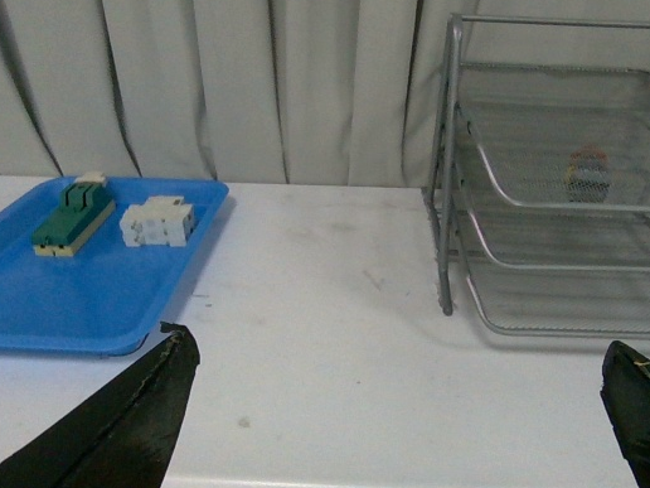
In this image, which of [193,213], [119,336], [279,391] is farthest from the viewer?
[193,213]

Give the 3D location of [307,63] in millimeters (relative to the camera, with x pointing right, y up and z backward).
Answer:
(-21, 228, -631)

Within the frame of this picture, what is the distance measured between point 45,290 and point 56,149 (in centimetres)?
28.2

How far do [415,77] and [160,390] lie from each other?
24.14 inches

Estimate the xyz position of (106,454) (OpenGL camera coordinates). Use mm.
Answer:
(-31, -30, -72)

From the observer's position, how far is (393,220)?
2.169 feet

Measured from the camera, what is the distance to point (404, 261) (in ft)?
1.90

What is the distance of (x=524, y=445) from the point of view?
375 mm

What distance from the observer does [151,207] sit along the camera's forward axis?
61.2cm

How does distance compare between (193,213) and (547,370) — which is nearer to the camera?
(547,370)

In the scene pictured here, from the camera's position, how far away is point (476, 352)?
457 millimetres

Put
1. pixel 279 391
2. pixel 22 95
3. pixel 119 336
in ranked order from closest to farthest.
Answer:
pixel 279 391
pixel 119 336
pixel 22 95

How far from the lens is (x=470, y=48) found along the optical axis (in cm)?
60.5

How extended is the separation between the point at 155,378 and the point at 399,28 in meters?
0.59

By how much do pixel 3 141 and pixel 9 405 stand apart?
18.38 inches

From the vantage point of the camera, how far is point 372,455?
37.0 cm

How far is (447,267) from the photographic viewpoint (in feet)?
1.68

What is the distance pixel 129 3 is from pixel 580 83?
1.871 ft

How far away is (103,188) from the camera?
25.91 inches

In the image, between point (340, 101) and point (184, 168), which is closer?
point (340, 101)

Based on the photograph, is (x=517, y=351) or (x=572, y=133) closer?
(x=517, y=351)

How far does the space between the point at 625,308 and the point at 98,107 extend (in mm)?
692

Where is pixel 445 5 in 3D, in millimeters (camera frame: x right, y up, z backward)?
(141, 279, -574)
